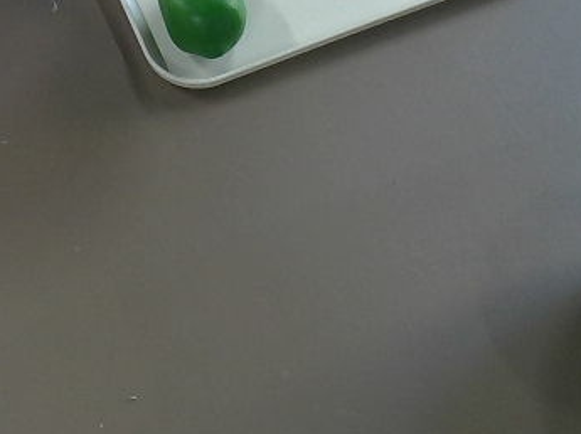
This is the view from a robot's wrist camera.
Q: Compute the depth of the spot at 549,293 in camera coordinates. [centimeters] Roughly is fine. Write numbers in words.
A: Forty-six centimetres
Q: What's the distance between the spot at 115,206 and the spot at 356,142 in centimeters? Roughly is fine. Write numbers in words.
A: Fifteen centimetres
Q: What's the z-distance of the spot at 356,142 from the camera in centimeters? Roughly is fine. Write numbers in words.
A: Forty-eight centimetres
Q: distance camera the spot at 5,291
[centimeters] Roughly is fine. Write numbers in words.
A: Forty-two centimetres
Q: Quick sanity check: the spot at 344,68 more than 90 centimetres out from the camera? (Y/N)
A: N
